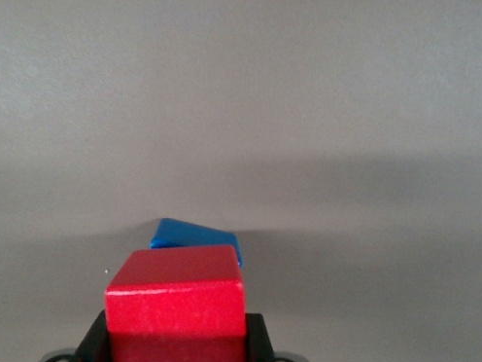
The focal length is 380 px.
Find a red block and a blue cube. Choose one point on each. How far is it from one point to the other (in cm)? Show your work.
Red block: pixel (177, 302), depth ~ 13.5 cm
Blue cube: pixel (196, 236), depth ~ 22.5 cm
Offset in the image plane ~ 1.4 cm
Depth offset = 22.5 - 13.5 = 9.0 cm
Straight-line distance = sqrt(offset in the image plane**2 + depth offset**2) = sqrt(1.4**2 + 9.0**2) = 9.1 cm
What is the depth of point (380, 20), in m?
0.217
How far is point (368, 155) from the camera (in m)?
0.232
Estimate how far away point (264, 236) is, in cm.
24.3
